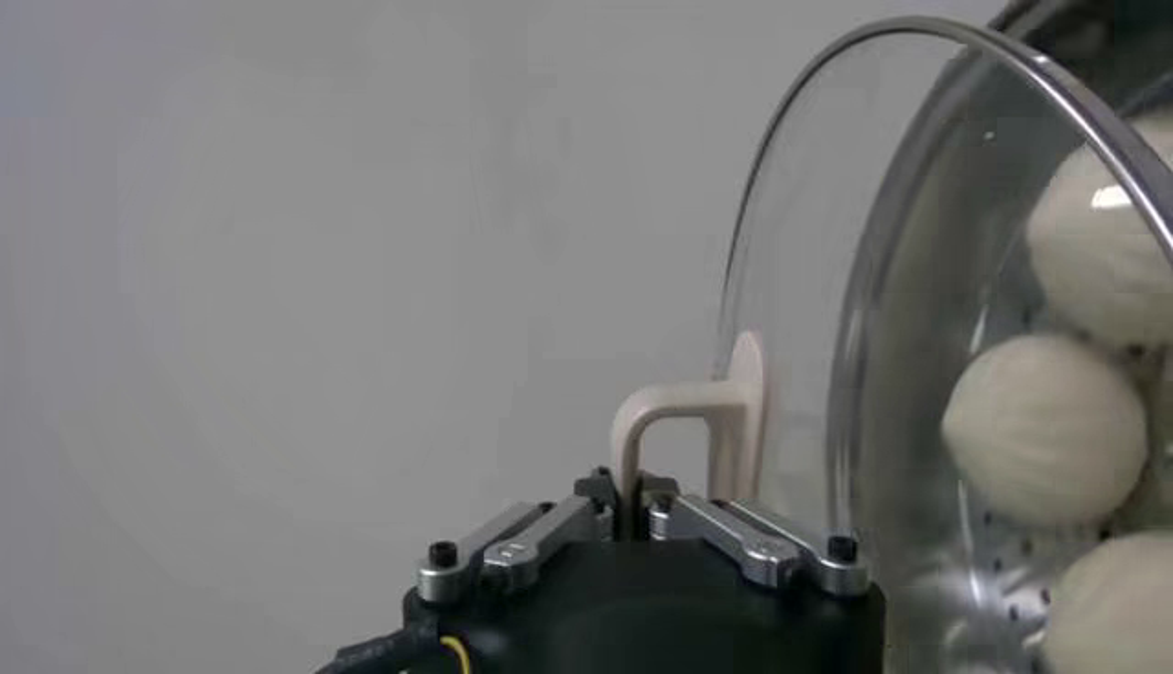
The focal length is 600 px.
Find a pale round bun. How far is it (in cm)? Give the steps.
Location: (1045, 414)
Edge pixels: (984, 495), (1112, 366)
Size in pixels = sqrt((1112 - 984)**2 + (495 - 366)**2) = 182 px
Actual size ~ 6.8 cm
Distance from the camera = focal length * actual size / size in pixels = 600 * 6.8 / 182 = 22.4 cm
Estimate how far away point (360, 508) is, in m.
0.543
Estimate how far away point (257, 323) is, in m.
0.528
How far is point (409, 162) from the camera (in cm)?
50.7
